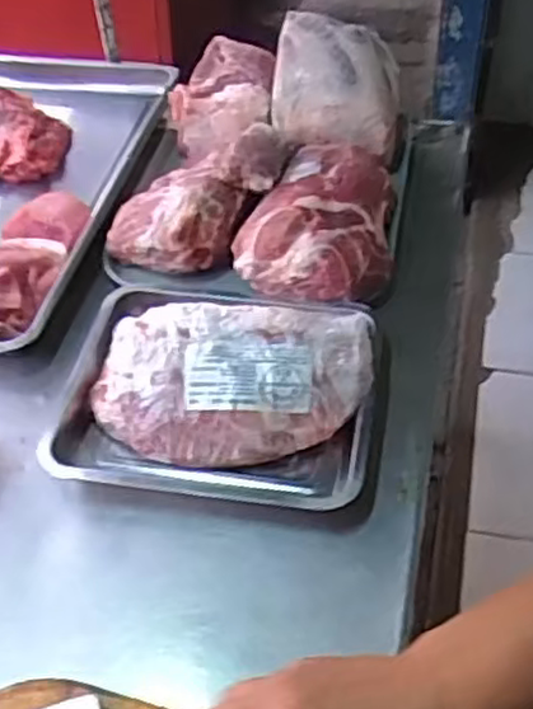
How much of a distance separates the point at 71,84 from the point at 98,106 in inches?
1.95

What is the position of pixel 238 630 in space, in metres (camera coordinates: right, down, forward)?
(-0.023, 0.233, 0.715)

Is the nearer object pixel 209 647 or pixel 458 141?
pixel 209 647

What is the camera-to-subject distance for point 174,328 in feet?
2.691

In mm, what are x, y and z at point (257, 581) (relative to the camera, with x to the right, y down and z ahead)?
(-7, 200, 743)

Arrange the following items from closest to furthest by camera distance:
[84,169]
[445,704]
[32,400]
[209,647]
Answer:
1. [445,704]
2. [209,647]
3. [32,400]
4. [84,169]

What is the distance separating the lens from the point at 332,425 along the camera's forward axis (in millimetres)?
807

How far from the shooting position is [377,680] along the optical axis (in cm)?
41.9

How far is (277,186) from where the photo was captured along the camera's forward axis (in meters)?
0.974

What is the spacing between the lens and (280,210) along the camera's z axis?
3.015 ft

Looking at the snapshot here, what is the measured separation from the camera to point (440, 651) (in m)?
0.422

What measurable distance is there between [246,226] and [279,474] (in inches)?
11.34

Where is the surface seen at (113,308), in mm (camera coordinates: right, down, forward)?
(-164, -51, 911)

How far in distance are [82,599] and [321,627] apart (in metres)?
0.209

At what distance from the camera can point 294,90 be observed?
1.063 metres

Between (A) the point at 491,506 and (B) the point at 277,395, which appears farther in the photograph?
(A) the point at 491,506

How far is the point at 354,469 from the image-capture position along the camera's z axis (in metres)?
0.757

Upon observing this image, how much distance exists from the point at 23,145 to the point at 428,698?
962mm

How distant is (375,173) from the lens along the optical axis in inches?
40.19

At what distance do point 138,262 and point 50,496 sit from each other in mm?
305

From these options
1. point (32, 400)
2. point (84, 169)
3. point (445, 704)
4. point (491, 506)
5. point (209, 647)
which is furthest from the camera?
point (491, 506)

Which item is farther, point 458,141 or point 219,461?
point 458,141

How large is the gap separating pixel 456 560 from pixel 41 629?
3.264 feet
